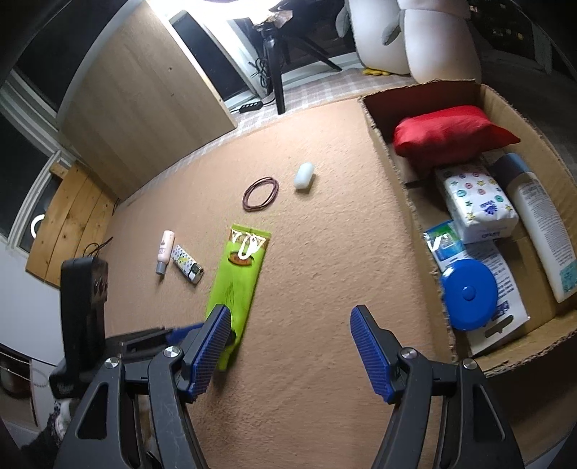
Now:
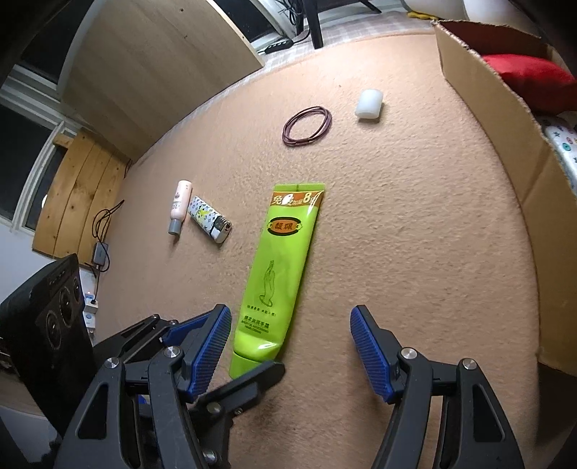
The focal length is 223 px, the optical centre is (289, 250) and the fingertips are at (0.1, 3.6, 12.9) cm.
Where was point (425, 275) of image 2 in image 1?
[330, 306]
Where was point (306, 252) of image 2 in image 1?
[253, 287]
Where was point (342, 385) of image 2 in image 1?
[276, 383]
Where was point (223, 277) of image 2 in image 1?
[197, 309]
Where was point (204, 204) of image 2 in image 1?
[184, 252]
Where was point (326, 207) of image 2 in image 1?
[267, 259]
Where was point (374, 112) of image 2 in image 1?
[305, 184]
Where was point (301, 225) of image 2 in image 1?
[253, 261]
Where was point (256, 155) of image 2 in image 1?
[224, 216]
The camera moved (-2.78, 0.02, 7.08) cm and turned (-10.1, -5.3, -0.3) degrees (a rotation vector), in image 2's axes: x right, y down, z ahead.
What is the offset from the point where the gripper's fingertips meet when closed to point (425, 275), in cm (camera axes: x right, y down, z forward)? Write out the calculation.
In image 1: (330, 306)
Lens distortion: too large to triangulate
Depth by eye ≈ 11.1 cm
Right of the camera ≈ 7.9 cm
Down from the camera ≈ 1.5 cm
Offset = (right, down, depth) − fingertips = (7.9, 1.5, 11.1) − (0.1, 3.6, 12.9) = (7.8, -2.1, -1.8) cm
Is that point where the fingertips would close? no
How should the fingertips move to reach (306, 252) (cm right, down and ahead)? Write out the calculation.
In image 1: (253, 287)
Lens distortion: small
Without the rotation = (253, 287) rotated by (10.1, 5.3, 0.3) degrees = (274, 247)
Disparity in x = 274 − 306 = -32 px
Pixels from centre = 274 − 289 = -15 px
Depth = (focal length × move right − pixels from centre × move ahead) ÷ disparity = (223 × (-2.78) − (-15) × 7.08) ÷ (-32) = (-619.94 − (-106.2)) ÷ (-32) = -513.74 ÷ (-32) = 16.1 cm
Right of the camera = (x − centre x) × depth ÷ focal length = (306 − 289) × 16.1 ÷ 223 = 1.2 cm
Down from the camera = (y − centre y) × depth ÷ focal length = (252 − 250) × 16.1 ÷ 223 = 0.1 cm
Offset = (right, down, depth) − fingertips = (1.2, 0.1, 16.1) − (0.1, 3.6, 12.9) = (1.1, -3.5, 3.2) cm
Is that point where the fingertips would close? no
